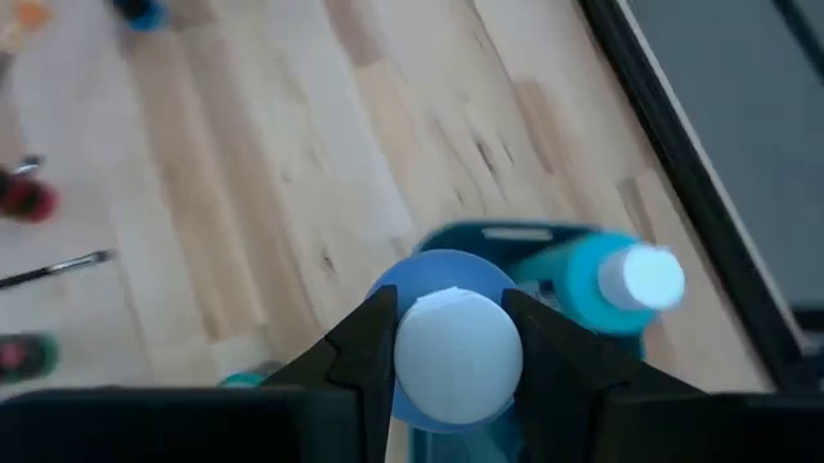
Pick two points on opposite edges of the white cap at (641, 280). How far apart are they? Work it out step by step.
Physical size ≈ 2.7 cm
Edge pixels: (641, 245), (641, 308)
Size in pixels = 308 - 245 = 63 px
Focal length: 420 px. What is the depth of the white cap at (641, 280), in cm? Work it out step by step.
Distance from the camera = focal length · physical size / size in pixels = 420 · 2.7 / 63 = 18.0 cm
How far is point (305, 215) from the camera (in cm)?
33.4
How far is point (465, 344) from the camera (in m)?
0.086
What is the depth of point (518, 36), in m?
0.381
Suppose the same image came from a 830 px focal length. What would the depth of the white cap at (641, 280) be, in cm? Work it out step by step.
Distance from the camera = focal length · physical size / size in pixels = 830 · 2.7 / 63 = 35.6 cm
